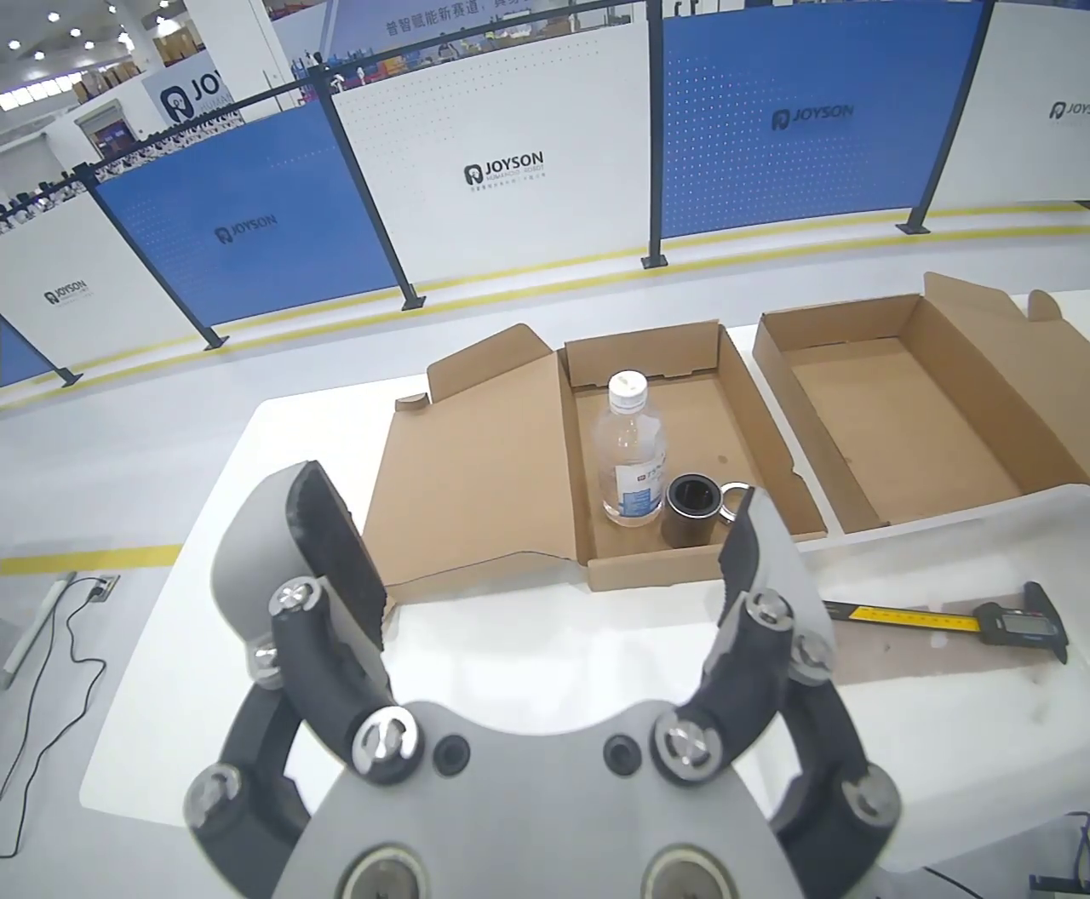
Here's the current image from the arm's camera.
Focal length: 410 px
To grasp the small white bottle at pixel (x=630, y=441), the gripper must open about 0.06 meters.
When the black cylinder at pixel (x=694, y=497) and the cardboard box at pixel (x=940, y=401) are compared by camera distance, the farther is the cardboard box.
In camera coordinates, the small white bottle at pixel (x=630, y=441) has a depth of 0.34 meters.
Judging by eye, the yellow scale bar at pixel (x=883, y=616) is 0.34 meters from the camera.
